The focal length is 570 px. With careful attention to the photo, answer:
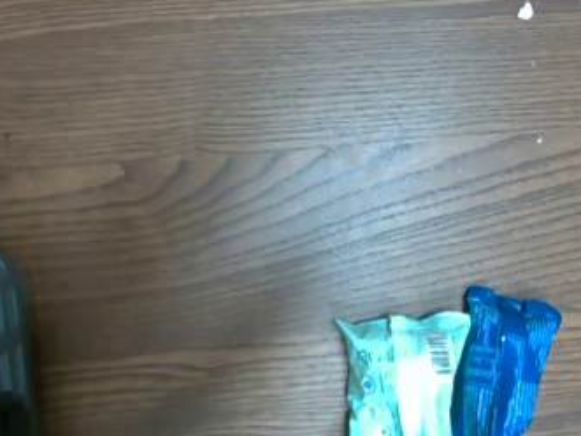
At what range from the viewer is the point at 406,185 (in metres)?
0.379

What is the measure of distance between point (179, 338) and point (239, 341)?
38 millimetres

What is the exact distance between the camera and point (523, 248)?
38.1 cm

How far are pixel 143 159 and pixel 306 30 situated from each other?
136 mm

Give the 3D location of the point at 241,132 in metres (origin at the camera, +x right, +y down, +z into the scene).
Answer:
(-0.031, -0.055, 0.376)

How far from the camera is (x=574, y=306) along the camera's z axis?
15.02 inches

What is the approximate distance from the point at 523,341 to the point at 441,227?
3.53 inches

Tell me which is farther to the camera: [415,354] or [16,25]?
[16,25]

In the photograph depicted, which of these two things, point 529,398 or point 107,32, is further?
point 107,32

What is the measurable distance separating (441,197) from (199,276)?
16.9cm

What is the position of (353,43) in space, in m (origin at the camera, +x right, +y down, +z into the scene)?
(0.043, -0.117, 0.380)

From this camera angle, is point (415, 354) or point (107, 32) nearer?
point (415, 354)

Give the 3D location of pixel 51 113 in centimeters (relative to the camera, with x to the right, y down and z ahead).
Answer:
(-15.1, -6.6, 37.1)

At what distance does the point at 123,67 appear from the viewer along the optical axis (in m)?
0.374

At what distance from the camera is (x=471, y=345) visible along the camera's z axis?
1.159 feet

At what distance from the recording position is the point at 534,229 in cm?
38.2

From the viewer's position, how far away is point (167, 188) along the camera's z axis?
0.373 meters

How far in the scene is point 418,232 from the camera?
37.8 centimetres

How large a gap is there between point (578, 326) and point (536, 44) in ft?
0.645

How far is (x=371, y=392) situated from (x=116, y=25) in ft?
0.928

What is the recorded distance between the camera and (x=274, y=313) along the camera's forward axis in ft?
1.225
